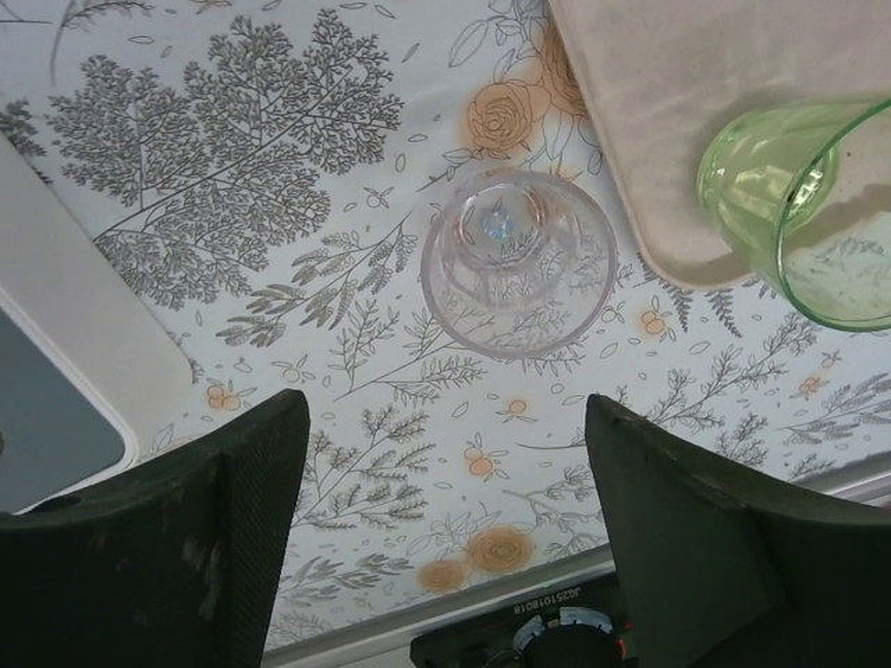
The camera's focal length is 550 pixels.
To center the gripper on the tray located at <668, 98>, go left or right? Reply in plain English. Aligning the TCP with the tray located at <668, 98> requires a shift to the right.
gripper pushed 6 cm where it points... still short of the tray located at <668, 98>? yes
